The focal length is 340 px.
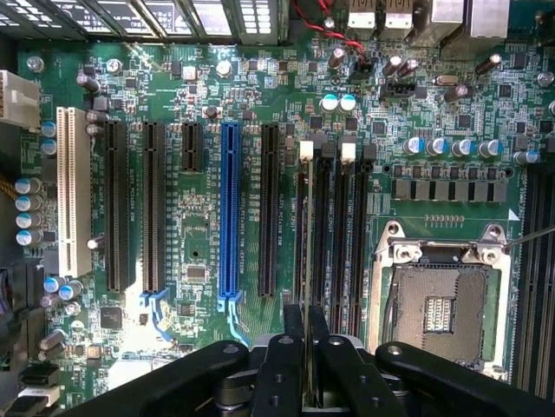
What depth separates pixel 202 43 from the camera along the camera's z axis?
0.180 metres

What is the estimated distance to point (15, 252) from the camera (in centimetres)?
18.3

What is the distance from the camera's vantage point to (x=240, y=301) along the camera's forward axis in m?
0.189

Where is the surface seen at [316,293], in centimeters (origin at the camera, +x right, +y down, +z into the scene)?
(2.2, 4.4, 18.6)

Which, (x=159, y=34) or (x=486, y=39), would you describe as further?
(x=159, y=34)

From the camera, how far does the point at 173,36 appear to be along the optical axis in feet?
0.571

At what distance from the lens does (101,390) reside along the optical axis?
7.64 inches

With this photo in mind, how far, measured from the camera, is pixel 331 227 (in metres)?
0.184

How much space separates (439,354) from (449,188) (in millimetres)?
93

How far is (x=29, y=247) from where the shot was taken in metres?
0.185

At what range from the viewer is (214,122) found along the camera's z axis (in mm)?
183

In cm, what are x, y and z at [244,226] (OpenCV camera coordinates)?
(-1.7, 0.8, 18.6)

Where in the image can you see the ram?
[308,287]

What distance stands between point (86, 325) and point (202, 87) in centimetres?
14.7

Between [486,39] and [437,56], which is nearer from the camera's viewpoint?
[486,39]

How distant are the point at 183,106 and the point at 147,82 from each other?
2.3cm

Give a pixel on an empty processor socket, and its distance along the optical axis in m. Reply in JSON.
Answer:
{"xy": [442, 299], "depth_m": 0.187}

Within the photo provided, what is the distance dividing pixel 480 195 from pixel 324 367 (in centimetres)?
13.4

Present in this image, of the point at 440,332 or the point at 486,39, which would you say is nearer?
the point at 486,39
